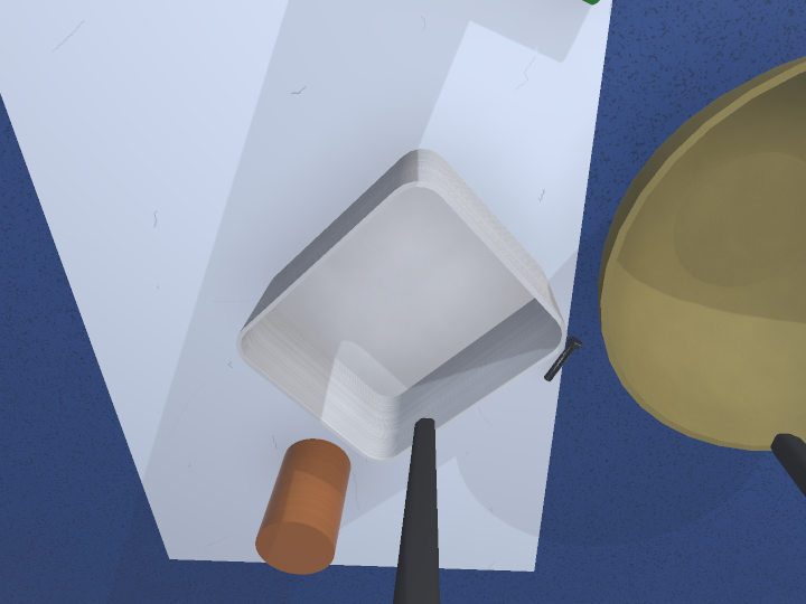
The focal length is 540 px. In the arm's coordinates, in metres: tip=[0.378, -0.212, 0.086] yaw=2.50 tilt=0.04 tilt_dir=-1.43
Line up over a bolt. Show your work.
Bolt: pixel (563, 357)
Where the gripper would land: (506, 183)
Offset right in the picture: about 0.045 m
Offset up in the picture: about -0.099 m
Picture right, in the arm's axes = (cos(yaw), sin(yaw)) = (cos(2.50), sin(2.50)) = (-0.801, 0.598)
Picture up, in the arm's axes = (-sin(yaw), cos(yaw)) = (-0.598, -0.801)
Move = offset right * picture right + offset up * picture up = 0.045 * (-0.801, 0.598) + (-0.099) * (-0.598, -0.801) = (0.023, 0.106) m
Target = tip + move = (0.378, -0.212) + (0.023, 0.106) = (0.401, -0.106) m
Length of the move = sqrt(0.023^2 + 0.106^2) = 0.108 m
Lined up already (within 0.02 m)? 0.108 >= 0.02, so no
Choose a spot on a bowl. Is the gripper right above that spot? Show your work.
Bowl: pixel (717, 270)
Where the gripper would land: (506, 183)
Offset right in the picture: about 0.114 m
Offset up in the picture: about -0.039 m
Picture right, in the arm's axes = (cos(yaw), sin(yaw)) = (cos(2.50), sin(2.50)) = (-0.801, 0.598)
Picture up, in the arm's axes = (-sin(yaw), cos(yaw)) = (-0.598, -0.801)
Move = offset right * picture right + offset up * picture up = 0.114 * (-0.801, 0.598) + (-0.039) * (-0.598, -0.801) = (-0.068, 0.099) m
Target = tip + move = (0.378, -0.212) + (-0.068, 0.099) = (0.310, -0.113) m
Length of the move = sqrt((-0.068)^2 + 0.099^2) = 0.120 m
Lined up (within 0.02 m)? 0.120 >= 0.02, so no
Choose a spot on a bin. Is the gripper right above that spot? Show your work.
Bin: pixel (403, 312)
Where the gripper would land: (506, 183)
Offset right in the picture: about -0.049 m
Offset up in the picture: about -0.077 m
Picture right, in the arm's axes = (cos(yaw), sin(yaw)) = (cos(2.50), sin(2.50)) = (-0.801, 0.598)
Picture up, in the arm's axes = (-sin(yaw), cos(yaw)) = (-0.598, -0.801)
Move = offset right * picture right + offset up * picture up = -0.049 * (-0.801, 0.598) + (-0.077) * (-0.598, -0.801) = (0.085, 0.032) m
Target = tip + move = (0.378, -0.212) + (0.085, 0.032) = (0.463, -0.180) m
Length of the move = sqrt(0.085^2 + 0.032^2) = 0.091 m
Lined up (within 0.02 m)? 0.091 >= 0.02, so no
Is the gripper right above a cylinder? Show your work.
Cylinder: pixel (305, 508)
Where the gripper would land: (506, 183)
Offset right in the picture: about -0.100 m
Offset up in the picture: about -0.179 m
Picture right, in the arm's axes = (cos(yaw), sin(yaw)) = (cos(2.50), sin(2.50)) = (-0.801, 0.598)
Picture up, in the arm's axes = (-sin(yaw), cos(yaw)) = (-0.598, -0.801)
Move = offset right * picture right + offset up * picture up = -0.100 * (-0.801, 0.598) + (-0.179) * (-0.598, -0.801) = (0.187, 0.084) m
Target = tip + move = (0.378, -0.212) + (0.187, 0.084) = (0.565, -0.128) m
Length of the move = sqrt(0.187^2 + 0.084^2) = 0.205 m
Lined up (within 0.02 m)? 0.205 >= 0.02, so no
